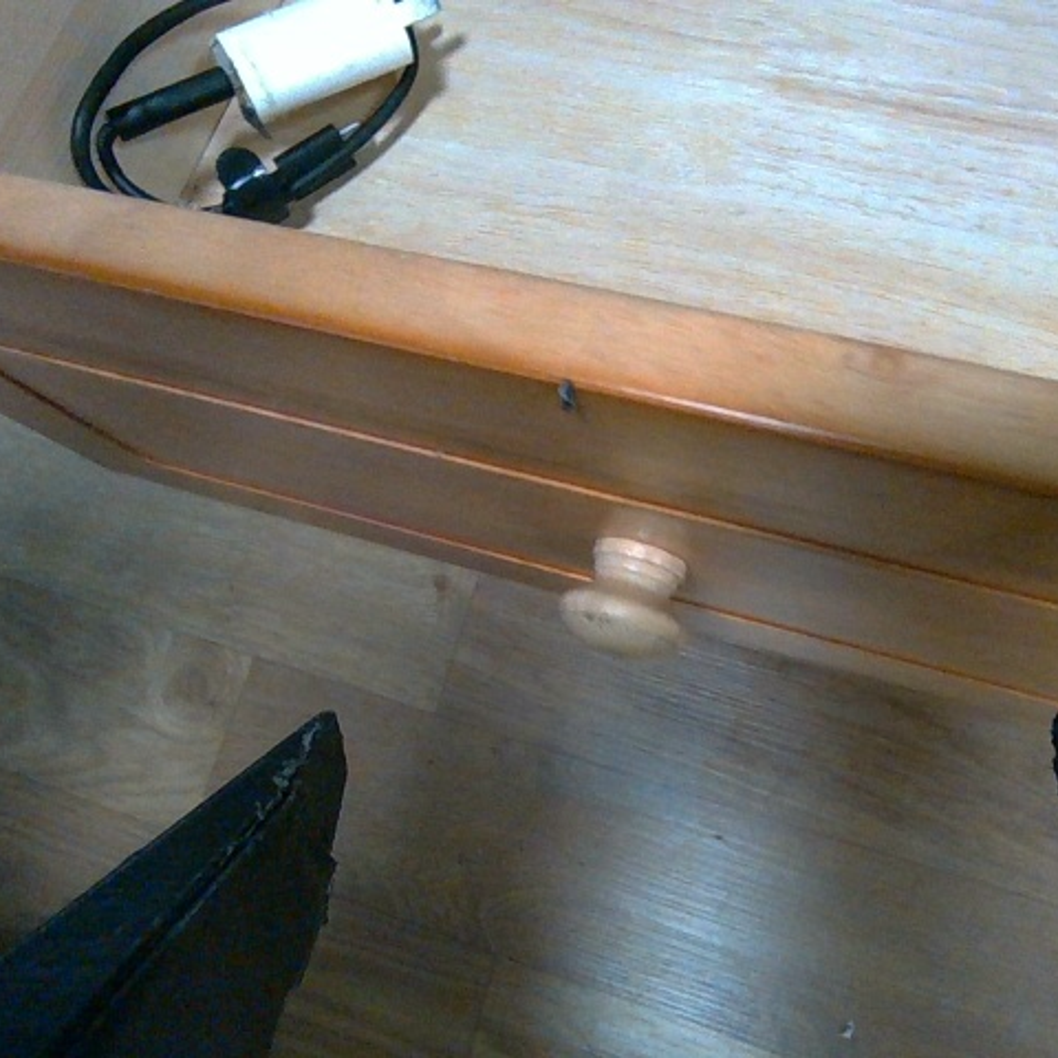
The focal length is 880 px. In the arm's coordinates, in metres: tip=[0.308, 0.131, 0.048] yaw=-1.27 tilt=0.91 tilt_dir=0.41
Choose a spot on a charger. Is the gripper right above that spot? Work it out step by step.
Charger: at (325, 58)
Spot straight below the gripper: (727, 852)
Offset right in the image ≈ -0.093 m
Offset up in the image ≈ 0.185 m
Image right, in the arm's axes = (cos(yaw), sin(yaw)) = (cos(-1.27), sin(-1.27)) = (0.296, -0.955)
Image up, in the arm's axes = (-sin(yaw), cos(yaw)) = (0.955, 0.296)
Move = offset right · image right + offset up · image up = -0.093 · (0.296, -0.955) + 0.185 · (0.955, 0.296) = (0.149, 0.144) m
New position = tip + move = (0.308, 0.131) + (0.149, 0.144) = (0.457, 0.275) m
Length of the move = √(0.149² + 0.144²) = 0.207 m
Lined up (within 0.02 m)? 0.207 ≥ 0.02, so no
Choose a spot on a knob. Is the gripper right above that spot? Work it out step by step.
Knob: at (624, 598)
Spot straight below the gripper: (727, 852)
Offset right in the image ≈ -0.012 m
Offset up in the image ≈ 0.031 m
Image right, in the arm's axes = (cos(yaw), sin(yaw)) = (cos(-1.27), sin(-1.27)) = (0.296, -0.955)
Image up, in the arm's axes = (-sin(yaw), cos(yaw)) = (0.955, 0.296)
Move = offset right · image right + offset up · image up = -0.012 · (0.296, -0.955) + 0.031 · (0.955, 0.296) = (0.026, 0.021) m
New position = tip + move = (0.308, 0.131) + (0.026, 0.021) = (0.334, 0.152) m
Length of the move = √(0.026² + 0.021²) = 0.033 m
Lined up (within 0.02 m)? 0.033 ≥ 0.02, so no
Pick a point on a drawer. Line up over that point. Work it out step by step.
Drawer: at (832, 386)
Spot straight below the gripper: (727, 852)
Offset right in the image ≈ 0.019 m
Offset up in the image ≈ 0.036 m
Image right, in the arm's axes = (cos(yaw), sin(yaw)) = (cos(-1.27), sin(-1.27)) = (0.296, -0.955)
Image up, in the arm's axes = (-sin(yaw), cos(yaw)) = (0.955, 0.296)
Move = offset right · image right + offset up · image up = 0.019 · (0.296, -0.955) + 0.036 · (0.955, 0.296) = (0.040, -0.007) m
New position = tip + move = (0.308, 0.131) + (0.040, -0.007) = (0.348, 0.124) m
Length of the move = √(0.040² + (-0.007)²) = 0.041 m
Lined up before the move (within 0.02 m)? 0.041 ≥ 0.02, so no
